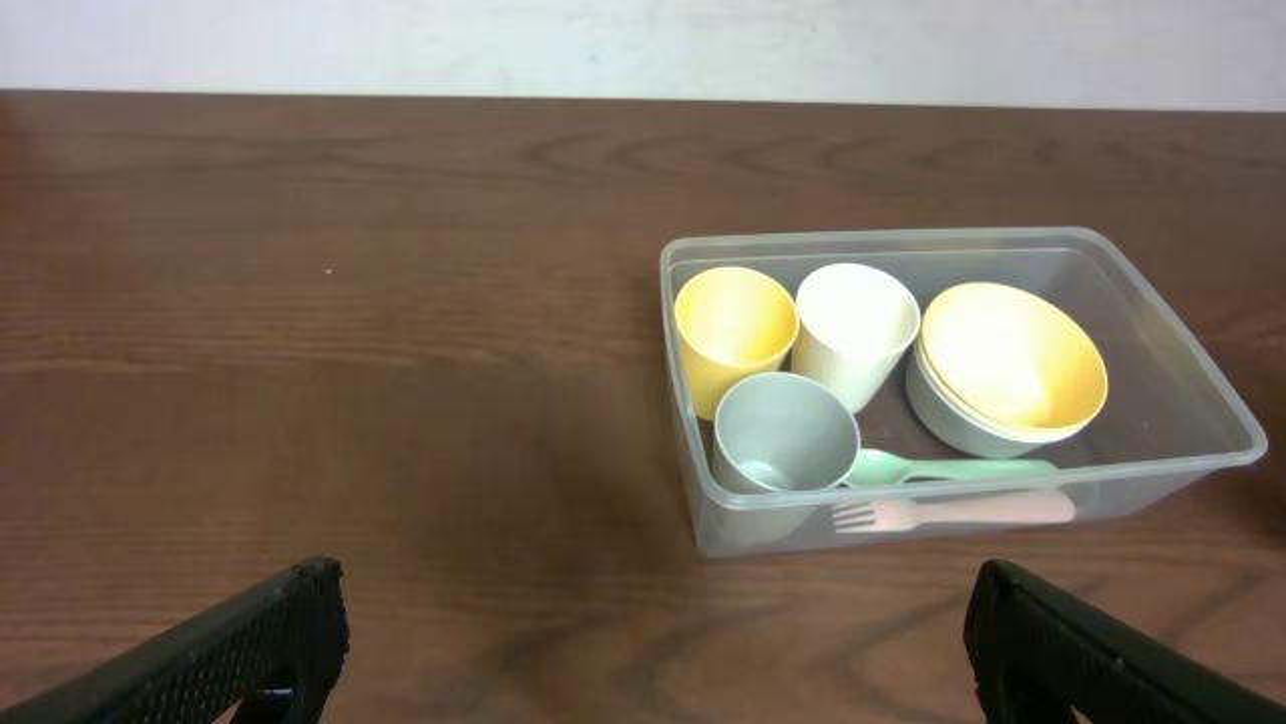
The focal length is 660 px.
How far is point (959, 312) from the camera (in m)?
0.448
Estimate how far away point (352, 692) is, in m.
0.333
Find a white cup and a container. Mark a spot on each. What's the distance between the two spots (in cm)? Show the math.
White cup: at (859, 310), depth ≈ 41.6 cm
Container: at (1176, 431), depth ≈ 38.4 cm
Difference in the image plane ≈ 19.4 cm
Depth difference = 41.6 - 38.4 = 3.2 cm
Distance = sqrt(difference in the image plane^2 + depth difference^2) = sqrt(19.4^2 + 3.2^2) = 19.7 cm
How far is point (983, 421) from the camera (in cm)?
39.4
